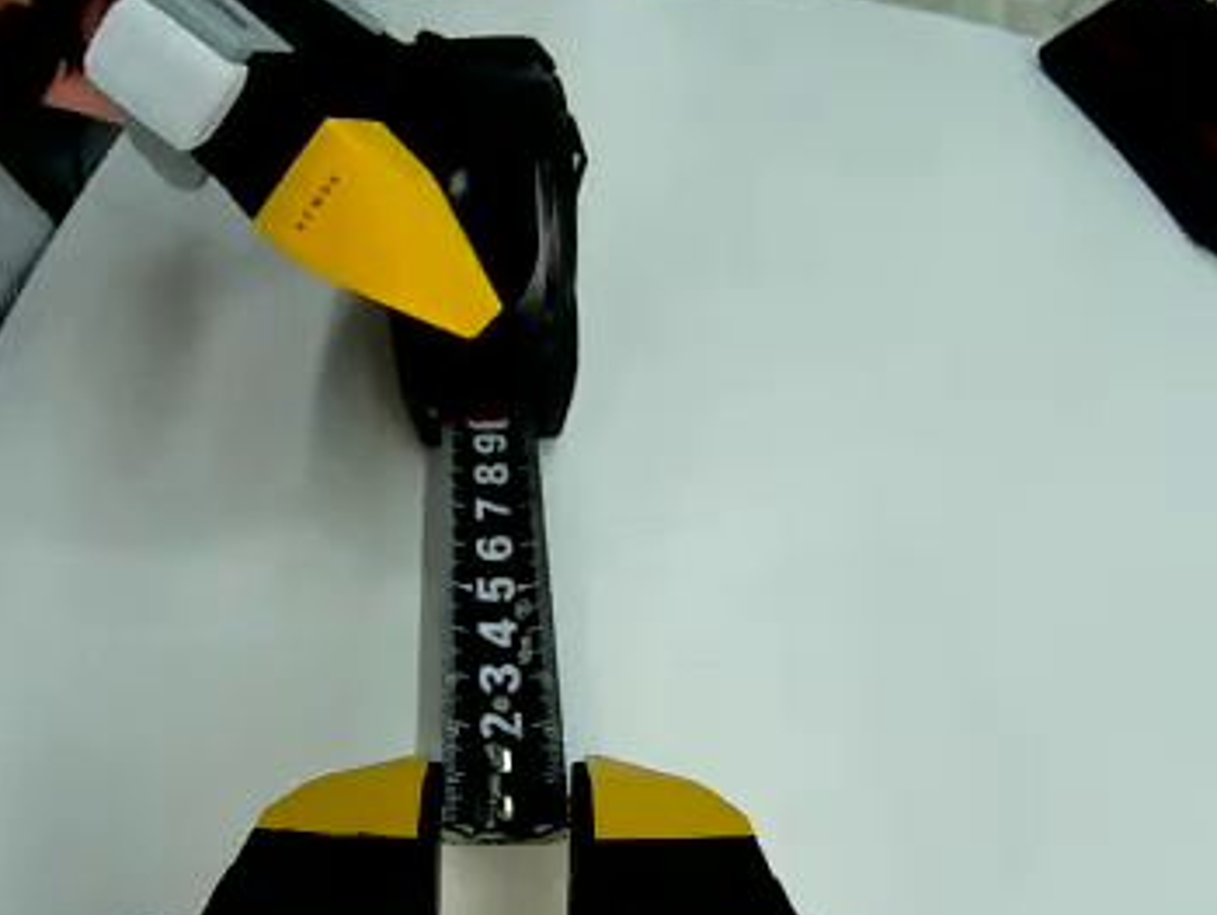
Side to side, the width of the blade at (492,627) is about 0.02 m.
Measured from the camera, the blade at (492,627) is 0.14 m away.
